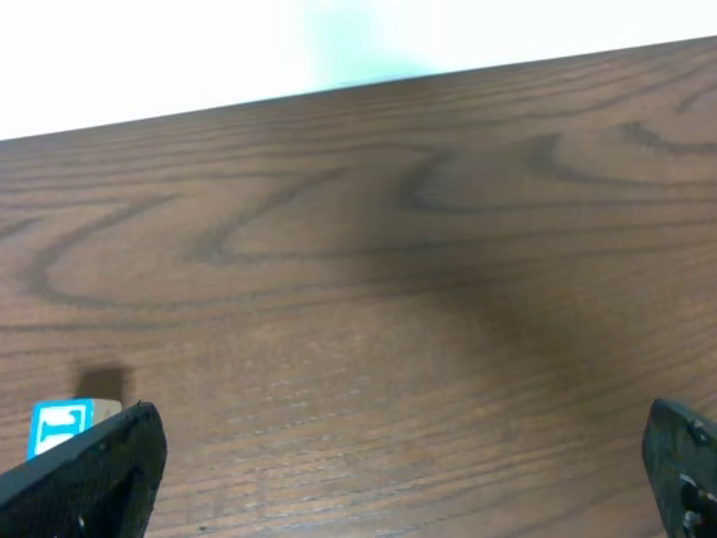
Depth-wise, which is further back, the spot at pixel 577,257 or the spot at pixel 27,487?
spot at pixel 577,257
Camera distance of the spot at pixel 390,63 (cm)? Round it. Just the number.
33
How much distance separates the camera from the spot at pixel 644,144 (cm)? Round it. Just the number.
32
